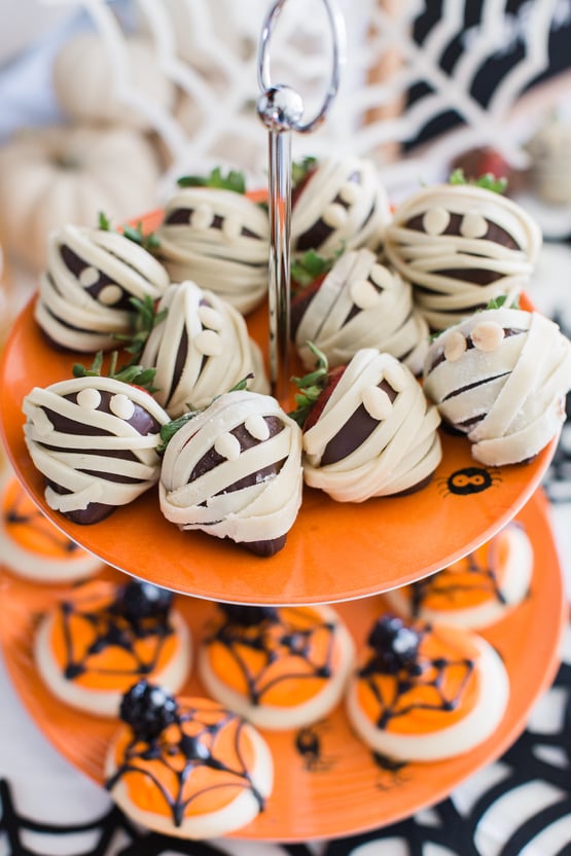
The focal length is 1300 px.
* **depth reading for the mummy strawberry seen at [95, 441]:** 386 millimeters
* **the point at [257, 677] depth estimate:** 489 millimeters
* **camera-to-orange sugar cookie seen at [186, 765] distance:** 449 millimeters
